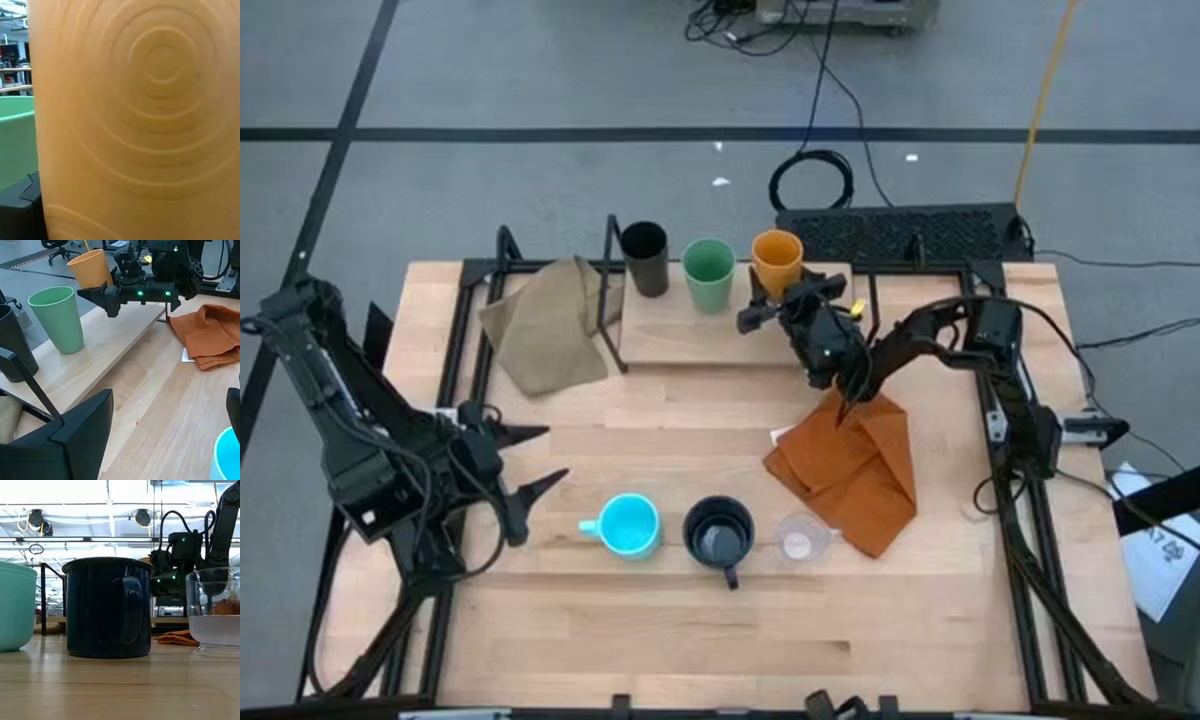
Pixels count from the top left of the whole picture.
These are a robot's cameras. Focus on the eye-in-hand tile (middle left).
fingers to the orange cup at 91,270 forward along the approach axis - 15 in
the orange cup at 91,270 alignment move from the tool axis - Left 5 in, up 3 in
